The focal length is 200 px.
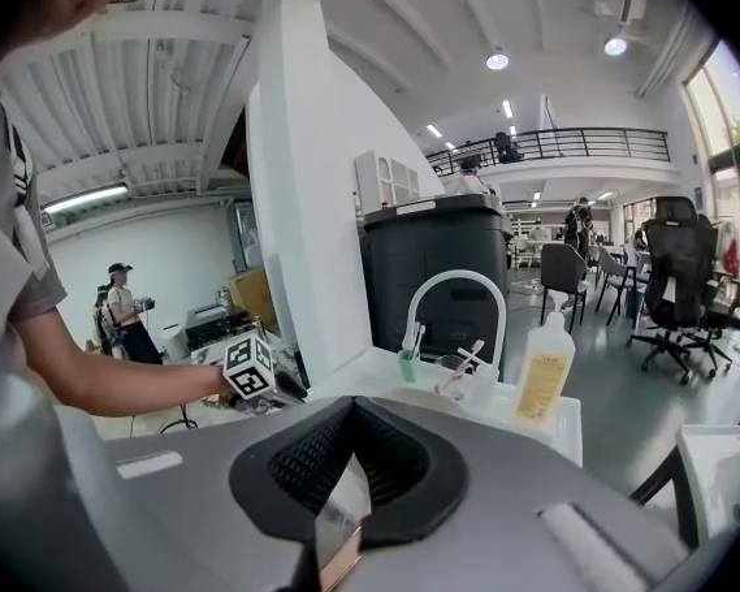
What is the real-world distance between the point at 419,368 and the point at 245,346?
0.490m

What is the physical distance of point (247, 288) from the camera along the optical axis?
4.544 ft

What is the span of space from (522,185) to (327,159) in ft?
18.029

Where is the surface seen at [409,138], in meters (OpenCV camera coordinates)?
(0.629, -2.404, 2.532)

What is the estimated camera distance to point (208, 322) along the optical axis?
123.5 centimetres

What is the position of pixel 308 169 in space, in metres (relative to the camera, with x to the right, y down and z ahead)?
(-0.188, -0.400, 0.541)

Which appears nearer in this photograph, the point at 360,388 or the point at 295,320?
the point at 360,388

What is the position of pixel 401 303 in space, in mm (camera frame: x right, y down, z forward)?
(125, 31, 786)

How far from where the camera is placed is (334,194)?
631 mm

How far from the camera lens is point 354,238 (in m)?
0.720

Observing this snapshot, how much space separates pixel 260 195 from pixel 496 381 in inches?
66.18

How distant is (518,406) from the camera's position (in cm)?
36.4

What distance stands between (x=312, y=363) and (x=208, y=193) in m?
3.340

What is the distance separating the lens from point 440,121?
3798 millimetres

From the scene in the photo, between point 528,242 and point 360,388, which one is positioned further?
point 528,242

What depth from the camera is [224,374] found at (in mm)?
264

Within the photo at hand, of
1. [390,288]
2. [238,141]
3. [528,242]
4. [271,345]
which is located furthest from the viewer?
[528,242]

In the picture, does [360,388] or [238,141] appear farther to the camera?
[238,141]

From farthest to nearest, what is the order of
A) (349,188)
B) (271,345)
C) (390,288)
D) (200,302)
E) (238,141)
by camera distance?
(200,302) > (238,141) > (271,345) > (390,288) > (349,188)

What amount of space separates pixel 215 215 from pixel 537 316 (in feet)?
16.352

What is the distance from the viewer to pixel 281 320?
1.464 metres

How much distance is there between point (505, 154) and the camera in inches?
145.05

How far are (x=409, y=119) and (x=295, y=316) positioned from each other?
214.47 inches
